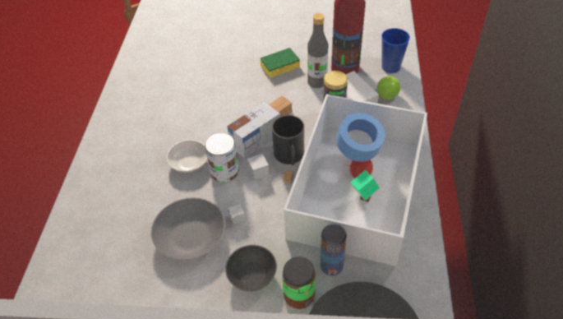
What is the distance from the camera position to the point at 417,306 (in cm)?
115.0

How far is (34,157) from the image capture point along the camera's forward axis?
251.6 centimetres

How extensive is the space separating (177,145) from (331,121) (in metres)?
0.42

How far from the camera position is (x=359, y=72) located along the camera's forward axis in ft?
5.39

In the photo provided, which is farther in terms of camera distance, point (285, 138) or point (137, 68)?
point (137, 68)

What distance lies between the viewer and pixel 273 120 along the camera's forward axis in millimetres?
1426

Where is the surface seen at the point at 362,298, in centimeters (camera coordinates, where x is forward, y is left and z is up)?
(115.6, -17.2, -29.7)

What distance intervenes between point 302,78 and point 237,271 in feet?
2.20

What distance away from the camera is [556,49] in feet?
4.40

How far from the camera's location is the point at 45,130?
2.63m

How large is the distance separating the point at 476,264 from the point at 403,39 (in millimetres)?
897

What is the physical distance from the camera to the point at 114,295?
3.915 feet

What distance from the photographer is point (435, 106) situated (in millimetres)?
2643

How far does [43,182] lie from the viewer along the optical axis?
7.938 feet

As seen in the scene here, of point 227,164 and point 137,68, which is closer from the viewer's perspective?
point 227,164

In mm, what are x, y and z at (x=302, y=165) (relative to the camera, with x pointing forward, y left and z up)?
(1268, -50, -14)

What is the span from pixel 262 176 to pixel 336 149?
214 mm

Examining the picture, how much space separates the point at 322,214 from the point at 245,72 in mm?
573

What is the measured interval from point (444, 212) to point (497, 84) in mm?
648

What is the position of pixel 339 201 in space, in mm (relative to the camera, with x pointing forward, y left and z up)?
(1332, -144, -102)
